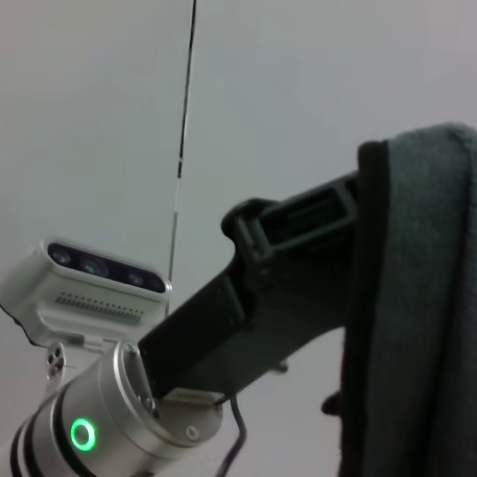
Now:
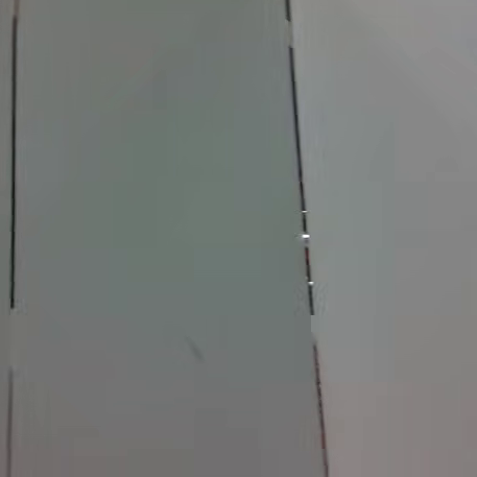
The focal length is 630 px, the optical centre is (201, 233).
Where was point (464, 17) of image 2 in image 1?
out of view
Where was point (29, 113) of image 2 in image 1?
out of view
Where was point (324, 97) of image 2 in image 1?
out of view
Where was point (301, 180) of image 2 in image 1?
out of view
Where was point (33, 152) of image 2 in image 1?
out of view
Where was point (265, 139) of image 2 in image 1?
out of view
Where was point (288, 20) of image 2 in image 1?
out of view
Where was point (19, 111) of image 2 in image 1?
out of view
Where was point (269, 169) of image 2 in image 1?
out of view
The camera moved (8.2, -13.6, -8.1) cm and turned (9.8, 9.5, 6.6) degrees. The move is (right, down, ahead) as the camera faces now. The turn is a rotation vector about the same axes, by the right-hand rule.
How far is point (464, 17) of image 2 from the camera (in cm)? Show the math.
Match in image 1: out of view, so can't triangulate
Depth by eye ≈ 66.5 cm
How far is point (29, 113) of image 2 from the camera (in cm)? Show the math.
Match in image 1: out of view, so can't triangulate
Depth by eye ≈ 78.6 cm
